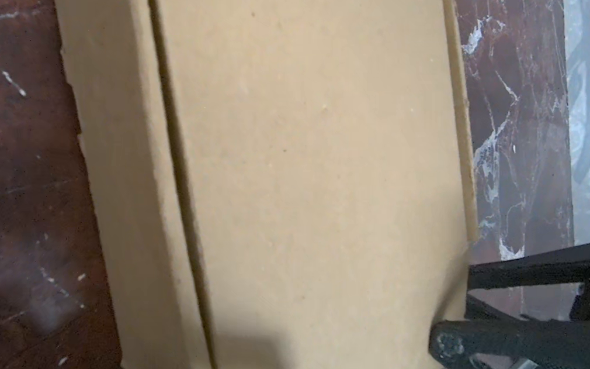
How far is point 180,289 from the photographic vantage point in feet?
0.284

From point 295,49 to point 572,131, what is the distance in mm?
617

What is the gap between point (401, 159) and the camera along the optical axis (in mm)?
160

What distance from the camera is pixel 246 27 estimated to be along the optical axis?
0.326 feet

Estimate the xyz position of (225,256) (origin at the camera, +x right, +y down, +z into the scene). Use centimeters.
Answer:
(-1.7, 1.6, 9.3)

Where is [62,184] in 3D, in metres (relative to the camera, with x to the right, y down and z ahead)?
(-0.071, 0.000, 0.108)

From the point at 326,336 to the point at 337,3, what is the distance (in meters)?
0.097

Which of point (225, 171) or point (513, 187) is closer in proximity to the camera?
point (225, 171)

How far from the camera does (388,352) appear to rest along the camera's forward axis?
0.500ft

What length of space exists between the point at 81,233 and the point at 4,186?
26mm

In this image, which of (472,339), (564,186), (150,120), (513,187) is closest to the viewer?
(150,120)

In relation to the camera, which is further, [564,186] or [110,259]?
[564,186]

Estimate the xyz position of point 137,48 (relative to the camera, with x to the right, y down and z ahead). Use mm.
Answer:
(-33, -27, 78)

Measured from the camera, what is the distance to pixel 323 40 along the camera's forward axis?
124 mm

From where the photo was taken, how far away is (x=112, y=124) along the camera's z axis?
93 mm

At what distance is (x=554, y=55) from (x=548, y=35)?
30 mm

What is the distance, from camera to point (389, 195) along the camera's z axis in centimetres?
15.3

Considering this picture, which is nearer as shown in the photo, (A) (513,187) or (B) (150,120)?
(B) (150,120)

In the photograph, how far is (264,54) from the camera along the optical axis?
4.10 inches

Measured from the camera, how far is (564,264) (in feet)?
0.655

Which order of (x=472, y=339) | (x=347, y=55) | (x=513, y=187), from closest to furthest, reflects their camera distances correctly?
(x=347, y=55), (x=472, y=339), (x=513, y=187)

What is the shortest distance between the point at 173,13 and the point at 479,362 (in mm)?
167

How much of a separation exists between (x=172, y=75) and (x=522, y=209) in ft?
1.380
